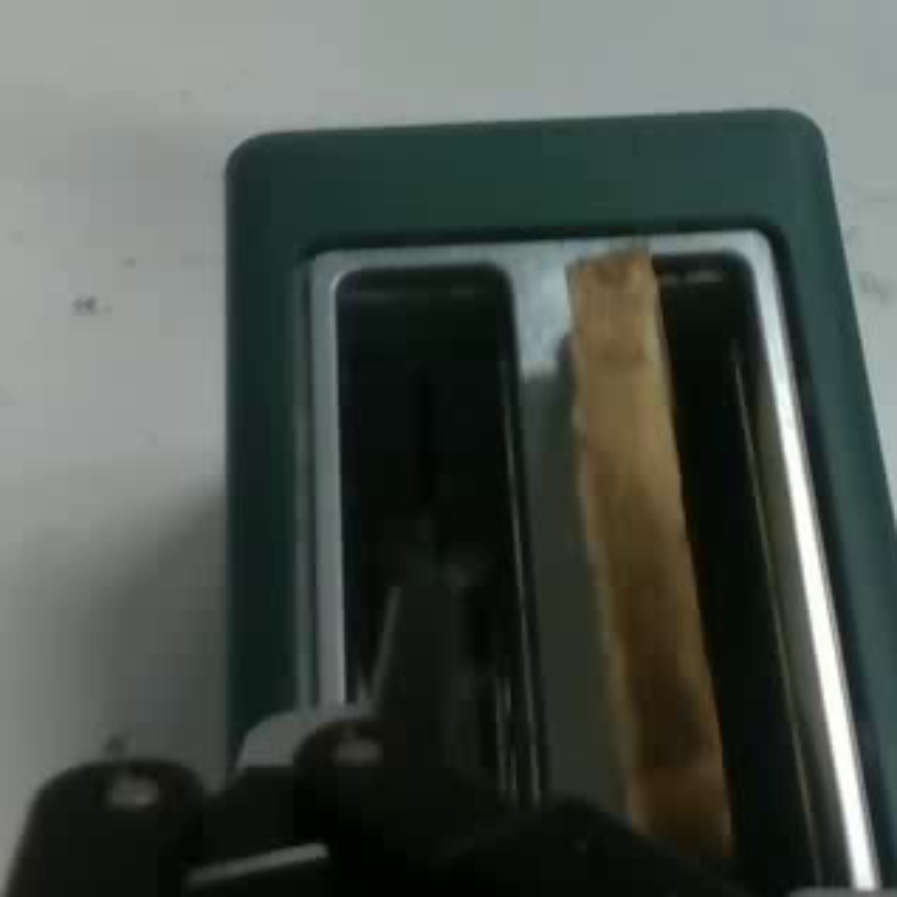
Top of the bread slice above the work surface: 21.7cm
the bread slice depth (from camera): 26.1cm
